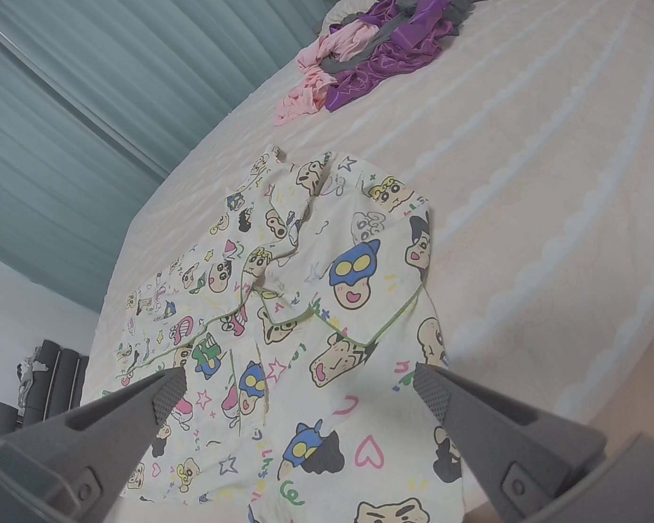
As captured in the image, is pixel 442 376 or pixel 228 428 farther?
pixel 228 428

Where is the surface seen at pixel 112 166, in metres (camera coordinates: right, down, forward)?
(-1.380, -0.616, 1.149)

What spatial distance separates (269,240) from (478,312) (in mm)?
245

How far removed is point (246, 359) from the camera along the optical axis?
0.23 metres

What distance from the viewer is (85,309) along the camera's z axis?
1638mm

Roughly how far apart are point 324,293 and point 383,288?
0.156 ft

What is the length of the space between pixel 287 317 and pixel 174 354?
20.8 cm

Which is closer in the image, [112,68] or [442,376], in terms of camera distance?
[442,376]

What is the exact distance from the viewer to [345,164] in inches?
10.78

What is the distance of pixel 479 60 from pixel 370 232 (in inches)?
13.53

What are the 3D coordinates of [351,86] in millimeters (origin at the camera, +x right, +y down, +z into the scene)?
(53, -317, 387)

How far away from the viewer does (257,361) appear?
22.3 cm

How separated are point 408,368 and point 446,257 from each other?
89 millimetres

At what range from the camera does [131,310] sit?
0.47 metres

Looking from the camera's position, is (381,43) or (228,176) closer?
(381,43)

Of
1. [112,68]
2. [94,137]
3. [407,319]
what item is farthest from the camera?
[94,137]

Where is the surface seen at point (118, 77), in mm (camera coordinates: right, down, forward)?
(-1162, -1061, 849)

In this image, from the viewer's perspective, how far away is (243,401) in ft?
0.67

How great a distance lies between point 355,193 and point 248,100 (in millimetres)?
1062

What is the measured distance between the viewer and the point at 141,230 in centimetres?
85.4

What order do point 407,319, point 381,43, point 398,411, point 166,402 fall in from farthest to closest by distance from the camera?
1. point 381,43
2. point 407,319
3. point 398,411
4. point 166,402

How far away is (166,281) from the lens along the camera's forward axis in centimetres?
42.3

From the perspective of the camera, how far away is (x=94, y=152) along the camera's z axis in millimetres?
1029
